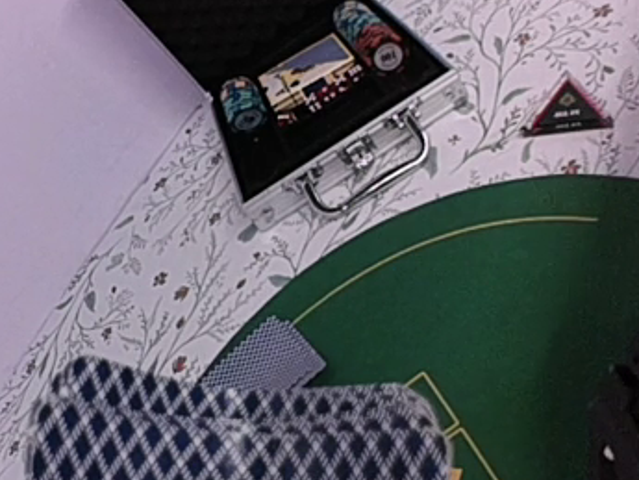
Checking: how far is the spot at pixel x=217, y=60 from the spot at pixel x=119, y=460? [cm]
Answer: 60.2cm
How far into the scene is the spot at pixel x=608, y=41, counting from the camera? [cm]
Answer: 45.5cm
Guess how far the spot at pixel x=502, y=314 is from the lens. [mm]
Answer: 361mm
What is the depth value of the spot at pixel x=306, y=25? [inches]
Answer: 24.8in
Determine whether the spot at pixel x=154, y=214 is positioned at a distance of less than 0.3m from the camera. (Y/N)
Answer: N
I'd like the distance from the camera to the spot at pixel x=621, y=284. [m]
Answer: 0.332m
